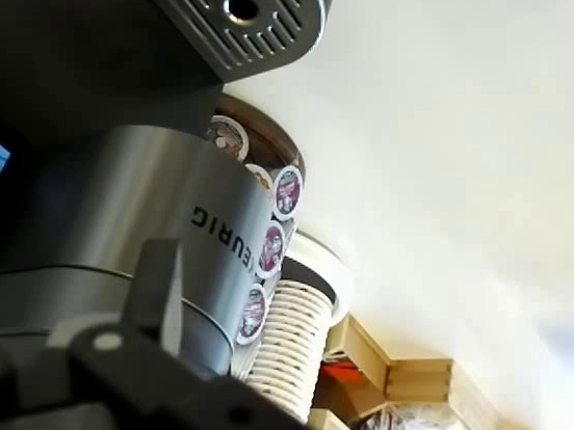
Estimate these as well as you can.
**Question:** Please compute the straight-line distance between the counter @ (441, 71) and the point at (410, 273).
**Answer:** roughly 31.4 centimetres

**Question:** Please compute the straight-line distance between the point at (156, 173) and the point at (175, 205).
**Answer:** roughly 2.0 centimetres

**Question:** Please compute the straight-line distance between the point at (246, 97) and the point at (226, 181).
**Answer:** roughly 29.1 centimetres

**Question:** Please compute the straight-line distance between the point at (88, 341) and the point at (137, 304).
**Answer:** roughly 1.7 centimetres

